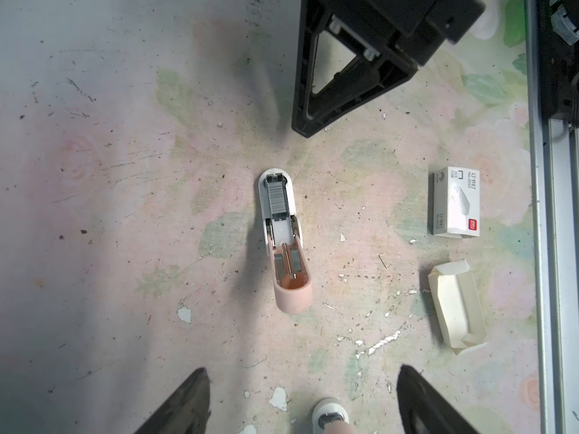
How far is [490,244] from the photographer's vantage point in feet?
0.692

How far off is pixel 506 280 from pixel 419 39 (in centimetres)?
21.3

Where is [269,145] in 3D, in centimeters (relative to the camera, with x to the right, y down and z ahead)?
(-1.7, -5.5, 21.2)

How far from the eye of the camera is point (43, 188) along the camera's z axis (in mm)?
193

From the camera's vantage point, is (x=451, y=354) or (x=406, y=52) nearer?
(x=406, y=52)

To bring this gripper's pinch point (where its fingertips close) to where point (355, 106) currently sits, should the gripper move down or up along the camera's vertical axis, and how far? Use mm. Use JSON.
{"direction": "up", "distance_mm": 119}

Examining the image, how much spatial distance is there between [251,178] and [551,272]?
286 millimetres

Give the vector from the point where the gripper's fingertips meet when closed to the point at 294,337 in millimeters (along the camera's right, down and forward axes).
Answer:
(0, 32, 96)

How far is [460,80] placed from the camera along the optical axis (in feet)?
0.783

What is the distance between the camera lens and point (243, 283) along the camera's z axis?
19.1 centimetres

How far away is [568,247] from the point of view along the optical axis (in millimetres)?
216

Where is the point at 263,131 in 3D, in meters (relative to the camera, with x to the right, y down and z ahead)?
(-0.021, -0.067, 0.214)

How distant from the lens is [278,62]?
226 mm

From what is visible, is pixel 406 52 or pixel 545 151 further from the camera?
pixel 545 151

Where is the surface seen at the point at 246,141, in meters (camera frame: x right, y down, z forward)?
(-0.036, -0.058, 0.211)

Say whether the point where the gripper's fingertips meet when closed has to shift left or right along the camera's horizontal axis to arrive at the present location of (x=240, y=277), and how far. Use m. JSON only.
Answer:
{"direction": "left", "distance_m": 0.043}

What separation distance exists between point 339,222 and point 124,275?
0.170m

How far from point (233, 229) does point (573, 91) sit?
1.130 ft

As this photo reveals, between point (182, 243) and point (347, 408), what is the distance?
0.582 feet

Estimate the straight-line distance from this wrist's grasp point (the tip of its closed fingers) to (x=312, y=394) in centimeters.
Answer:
11.6

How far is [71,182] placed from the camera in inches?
7.69

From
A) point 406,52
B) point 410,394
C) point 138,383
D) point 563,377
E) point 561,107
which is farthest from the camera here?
point 561,107

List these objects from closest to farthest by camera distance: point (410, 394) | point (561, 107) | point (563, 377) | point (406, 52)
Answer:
1. point (410, 394)
2. point (406, 52)
3. point (563, 377)
4. point (561, 107)

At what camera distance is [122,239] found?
0.191 meters

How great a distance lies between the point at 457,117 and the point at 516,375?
0.733ft

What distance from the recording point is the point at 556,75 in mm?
234

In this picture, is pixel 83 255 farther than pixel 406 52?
Yes
